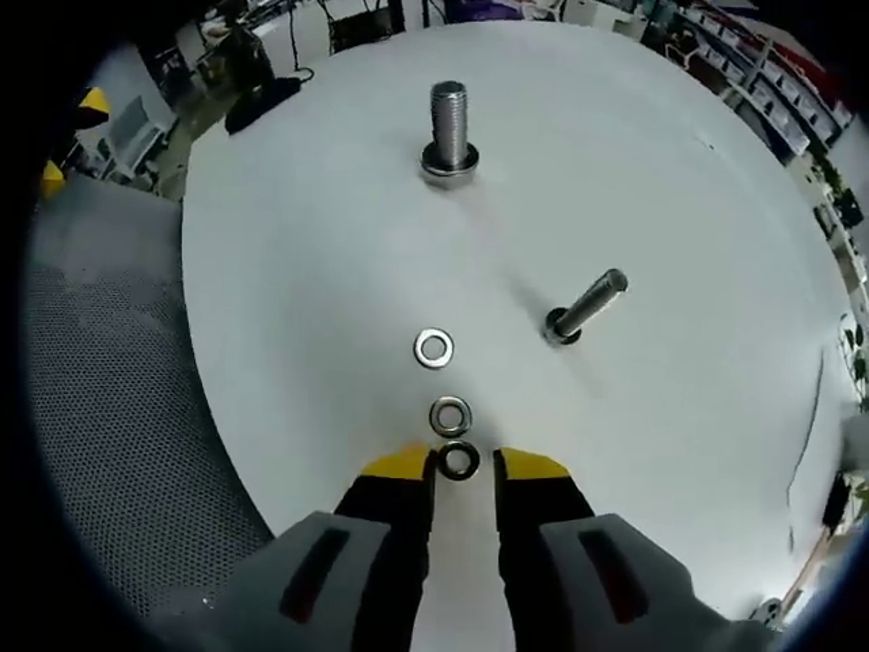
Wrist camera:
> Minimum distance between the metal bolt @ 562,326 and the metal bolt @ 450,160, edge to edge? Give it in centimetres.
About 9.0 cm
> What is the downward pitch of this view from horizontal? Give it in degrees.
About 73°
